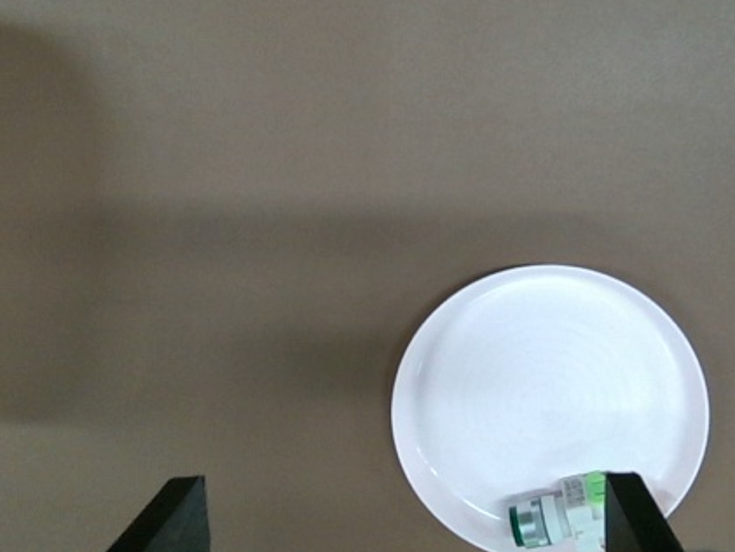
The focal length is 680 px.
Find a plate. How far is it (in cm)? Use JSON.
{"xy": [545, 374], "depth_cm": 40.6}
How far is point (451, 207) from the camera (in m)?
0.402
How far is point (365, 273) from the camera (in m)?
0.412
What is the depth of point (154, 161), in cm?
41.3
